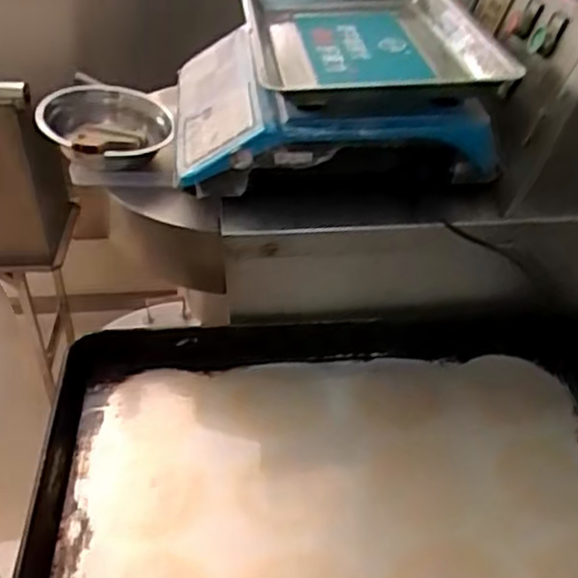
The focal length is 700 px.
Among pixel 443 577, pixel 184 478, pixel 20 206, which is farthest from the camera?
pixel 20 206

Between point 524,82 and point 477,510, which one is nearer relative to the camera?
point 477,510

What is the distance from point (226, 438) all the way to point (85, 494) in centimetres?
15.8

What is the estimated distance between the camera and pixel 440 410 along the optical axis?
30.58 inches

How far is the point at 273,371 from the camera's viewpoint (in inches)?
32.45

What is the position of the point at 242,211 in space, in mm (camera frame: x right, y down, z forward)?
(-51, -85, 780)

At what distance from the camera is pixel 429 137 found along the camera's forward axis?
2.513ft

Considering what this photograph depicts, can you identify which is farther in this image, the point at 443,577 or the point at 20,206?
the point at 20,206

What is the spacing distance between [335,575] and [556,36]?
0.588 meters

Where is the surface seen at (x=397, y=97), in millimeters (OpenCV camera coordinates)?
(112, -196, 735)

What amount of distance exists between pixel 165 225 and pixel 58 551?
1.190ft

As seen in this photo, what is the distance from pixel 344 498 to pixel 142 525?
7.69 inches

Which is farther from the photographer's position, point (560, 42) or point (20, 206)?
point (20, 206)

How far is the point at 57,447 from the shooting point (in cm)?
67.7

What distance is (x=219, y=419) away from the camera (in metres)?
0.776

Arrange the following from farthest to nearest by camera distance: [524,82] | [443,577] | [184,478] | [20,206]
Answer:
[20,206], [524,82], [184,478], [443,577]

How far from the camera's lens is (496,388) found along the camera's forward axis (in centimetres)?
80.6

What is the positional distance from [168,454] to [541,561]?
1.231 feet

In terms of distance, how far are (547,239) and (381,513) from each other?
1.191 ft

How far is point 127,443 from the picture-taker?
28.94 inches

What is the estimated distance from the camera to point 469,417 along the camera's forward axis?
76.4 centimetres

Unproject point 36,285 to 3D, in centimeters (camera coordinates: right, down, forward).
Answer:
(-67.2, -0.9, 186.8)

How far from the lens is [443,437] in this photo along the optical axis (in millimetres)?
740
